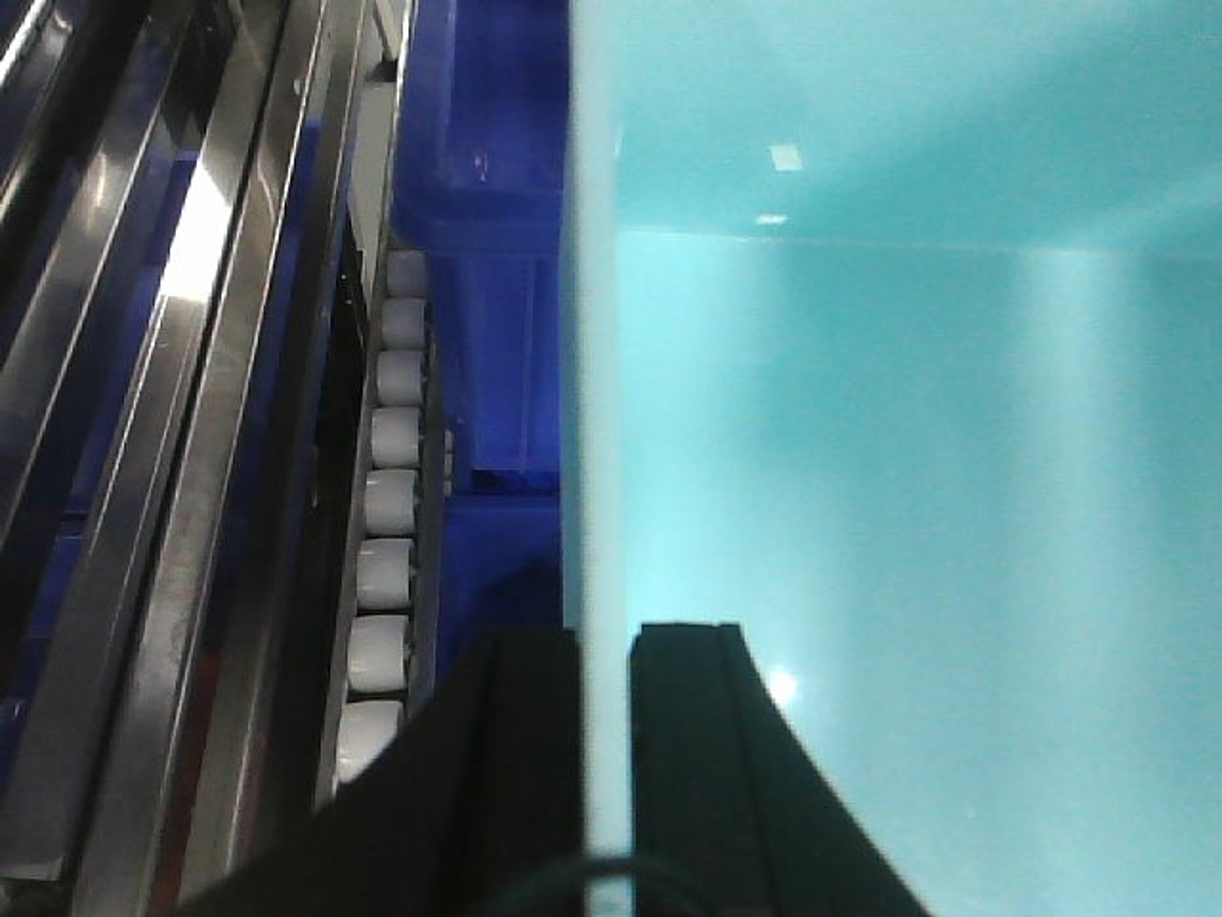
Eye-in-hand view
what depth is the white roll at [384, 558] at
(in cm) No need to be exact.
42
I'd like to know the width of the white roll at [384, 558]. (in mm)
22
